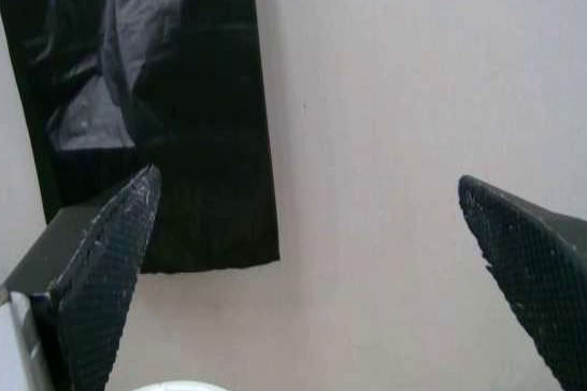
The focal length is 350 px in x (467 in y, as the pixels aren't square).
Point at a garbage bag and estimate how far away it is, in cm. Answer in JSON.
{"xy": [129, 12], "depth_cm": 41.6}
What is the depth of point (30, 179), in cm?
55.9
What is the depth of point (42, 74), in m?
0.431
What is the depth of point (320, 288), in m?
0.557
